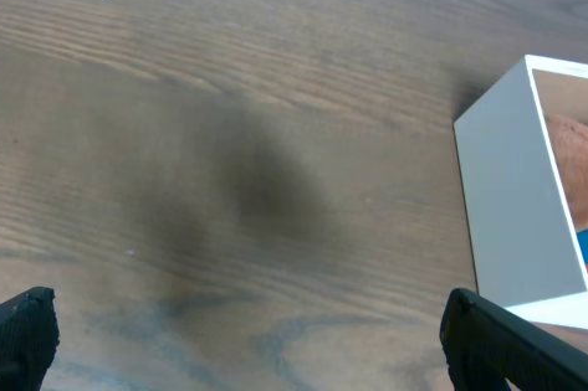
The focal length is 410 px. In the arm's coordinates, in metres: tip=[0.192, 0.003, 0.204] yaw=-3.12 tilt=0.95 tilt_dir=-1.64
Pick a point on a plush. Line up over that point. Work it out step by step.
Plush: pixel (587, 171)
Spot straight below the gripper: (203, 356)
Offset right in the image ≈ 0.274 m
Offset up in the image ≈ 0.123 m
Image right, in the arm's axes = (cos(yaw), sin(yaw)) = (cos(-3.12), sin(-3.12)) = (-1.000, -0.022)
Image up, in the arm's axes = (-sin(yaw), cos(yaw)) = (0.022, -1.000)
Move = offset right × image right + offset up × image up = 0.274 × (-1.000, -0.022) + 0.123 × (0.022, -1.000) = (-0.271, -0.129) m
Goal = tip + move = (0.192, 0.003) + (-0.271, -0.129) = (-0.079, -0.126) m
Length of the move = √((-0.271)² + (-0.129)²) = 0.300 m
Lined up already (within 0.02 m)? 0.300 ≥ 0.02, so no
